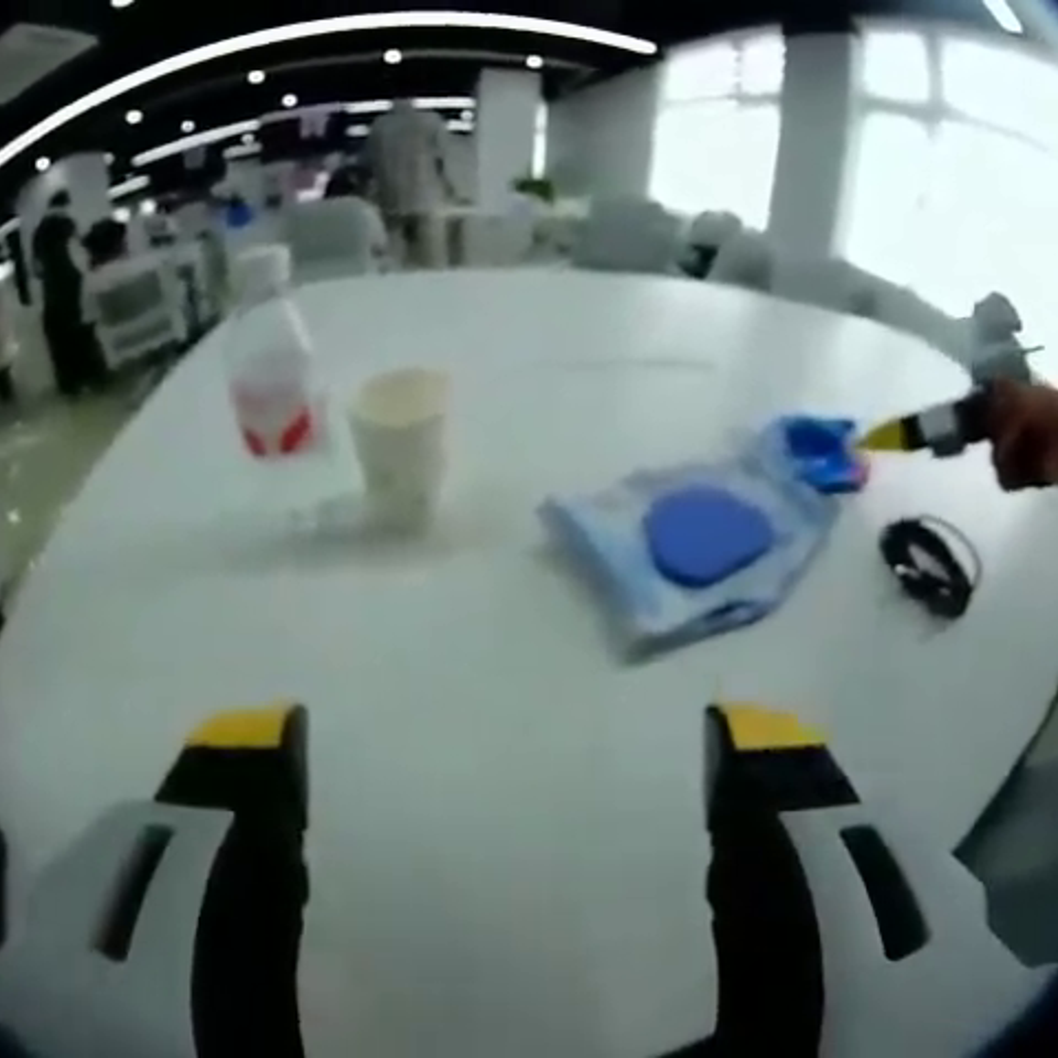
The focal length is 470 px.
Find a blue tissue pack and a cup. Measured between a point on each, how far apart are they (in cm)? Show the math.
Blue tissue pack: pixel (693, 549), depth ≈ 27.2 cm
Cup: pixel (400, 406), depth ≈ 26.6 cm
Gap across the image ≈ 19.7 cm
Depth gap = 27.2 − 26.6 = 0.6 cm
Distance = √(gap across the image² + depth gap²) = √(19.7² + 0.6²) = 19.7 cm
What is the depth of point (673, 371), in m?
0.53
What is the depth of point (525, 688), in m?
0.21
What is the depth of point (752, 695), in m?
0.21
